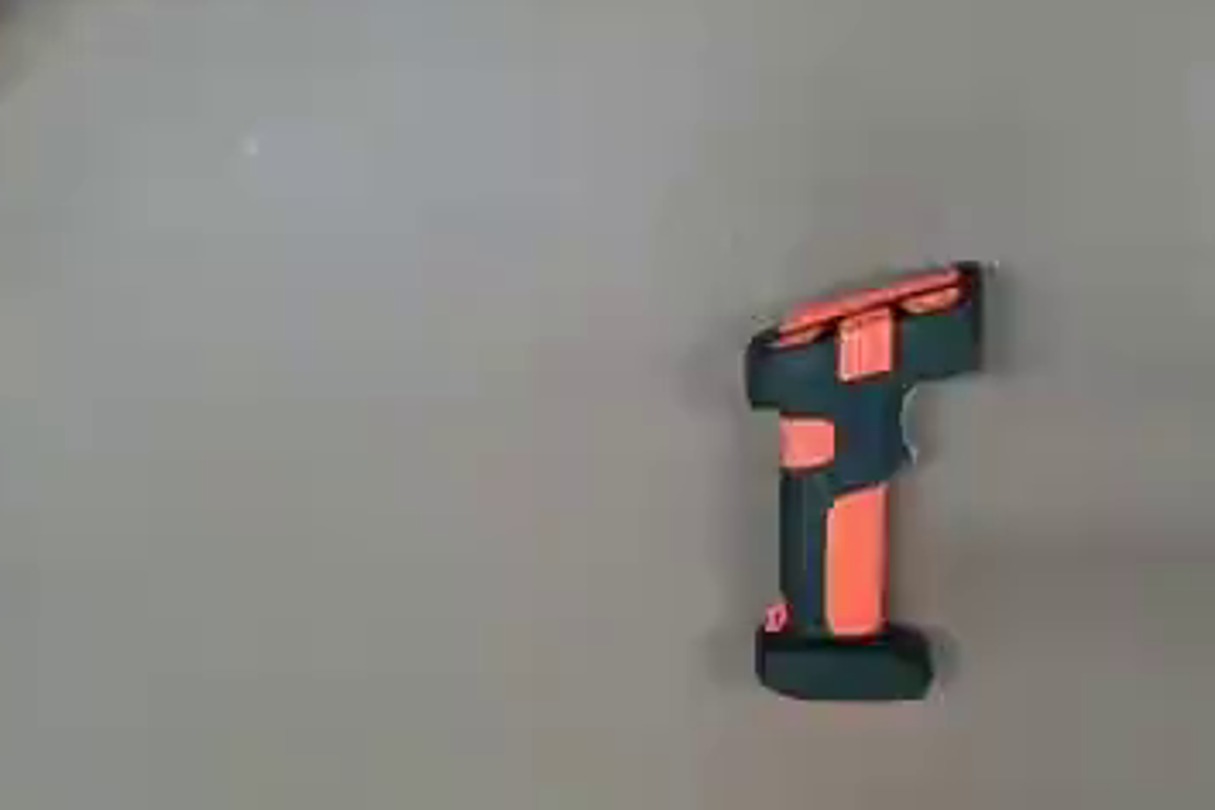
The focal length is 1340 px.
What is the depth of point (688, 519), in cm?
61.6
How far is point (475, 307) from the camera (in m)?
0.602
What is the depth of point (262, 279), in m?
0.603
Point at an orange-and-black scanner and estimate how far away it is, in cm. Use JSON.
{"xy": [852, 489], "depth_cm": 56.8}
